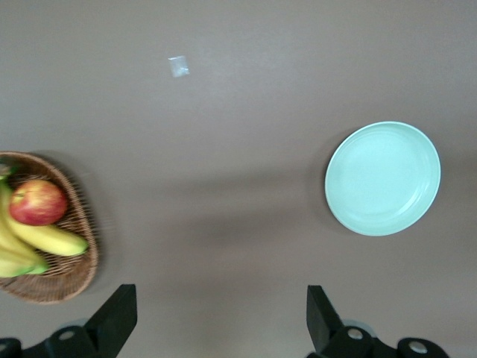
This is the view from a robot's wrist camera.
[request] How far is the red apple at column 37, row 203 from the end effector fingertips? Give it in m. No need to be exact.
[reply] 0.41 m
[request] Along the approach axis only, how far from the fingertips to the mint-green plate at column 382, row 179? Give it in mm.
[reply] 347 mm
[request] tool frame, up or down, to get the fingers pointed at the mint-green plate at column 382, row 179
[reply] up
